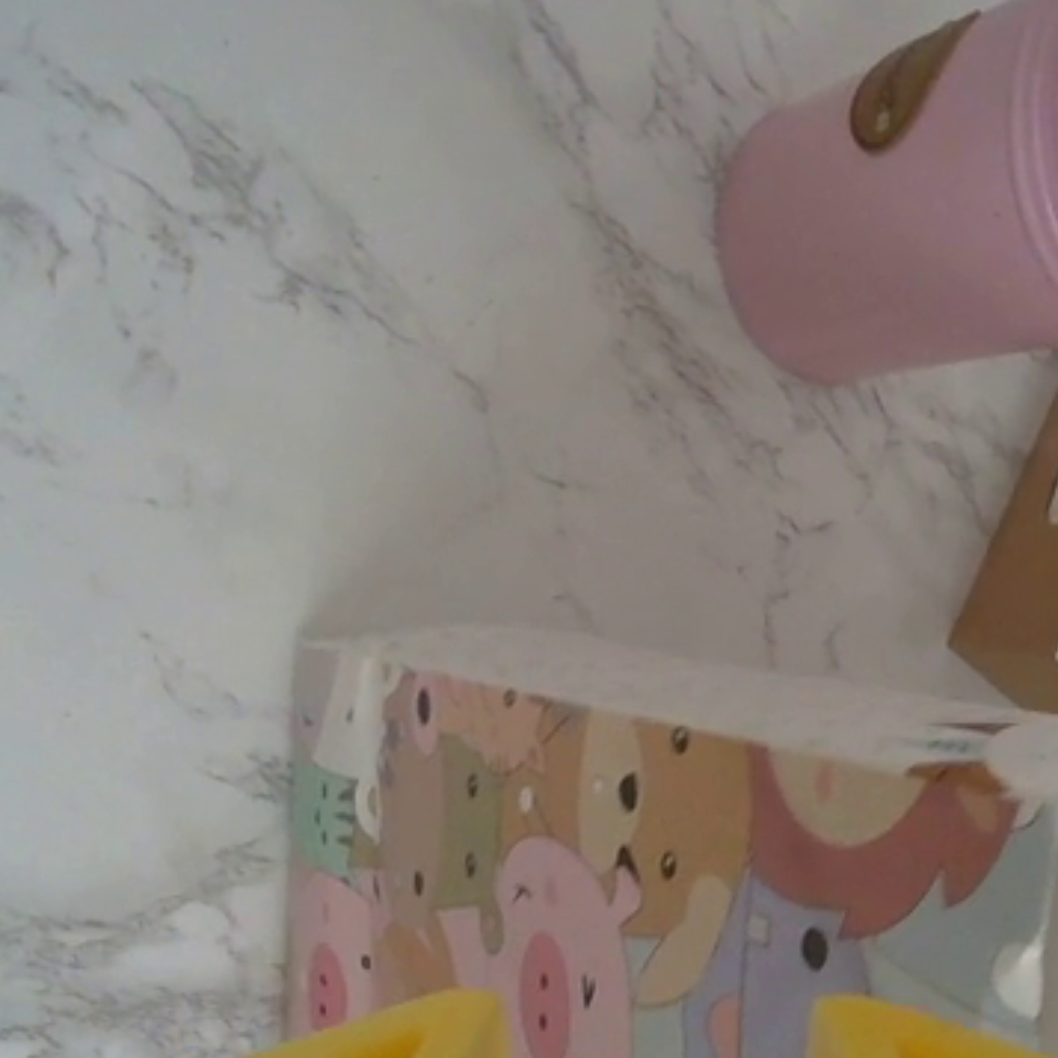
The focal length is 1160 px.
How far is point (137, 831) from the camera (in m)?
0.336
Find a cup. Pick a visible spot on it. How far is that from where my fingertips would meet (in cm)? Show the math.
Where the fingertips would meet: pixel (662, 1055), depth: about 9.5 cm
Cup: pixel (908, 220), depth: about 35.6 cm
Forward = object depth - fingertip depth = 35.6 - 9.5 = 26.1 cm
Right of the fingertips: about 7.9 cm
Down from the fingertips: about -17.6 cm
Distance = sqrt(forward^2 + right^2 + down^2) = sqrt(26.1^2 + 7.9^2 + (-17.6)^2) = 32.5 cm
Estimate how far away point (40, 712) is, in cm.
31.8
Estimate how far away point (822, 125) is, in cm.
38.3
